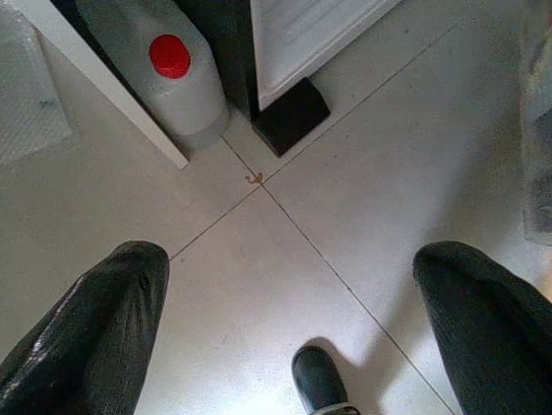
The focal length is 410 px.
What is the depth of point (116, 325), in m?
0.069
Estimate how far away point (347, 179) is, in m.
0.659
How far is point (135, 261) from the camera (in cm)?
8.4
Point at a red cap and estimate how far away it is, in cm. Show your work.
Position in the image: (172, 69)
Endpoints: (152, 65), (186, 48)
Span in pixels = sqrt((186 - 152)^2 + (65 - 48)^2) = 38 px
Physical span: about 4.3 cm
Distance from the camera = focal length * physical span / span in pixels = 410 * 4.3 / 38 = 46.4 cm
